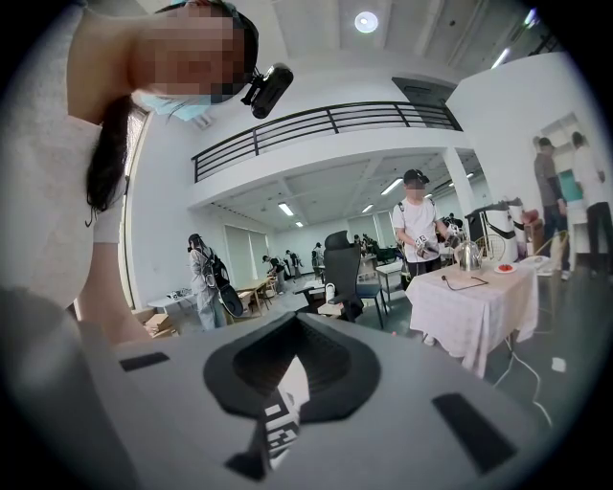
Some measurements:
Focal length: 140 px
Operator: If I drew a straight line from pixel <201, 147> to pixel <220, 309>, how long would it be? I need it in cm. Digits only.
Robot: 348.0
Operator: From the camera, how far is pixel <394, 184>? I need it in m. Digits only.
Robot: 3.110
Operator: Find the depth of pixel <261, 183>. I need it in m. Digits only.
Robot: 2.356
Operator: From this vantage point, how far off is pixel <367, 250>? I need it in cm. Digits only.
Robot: 401.1
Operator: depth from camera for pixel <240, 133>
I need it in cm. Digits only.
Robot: 237.2
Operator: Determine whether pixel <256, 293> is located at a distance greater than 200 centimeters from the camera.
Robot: yes
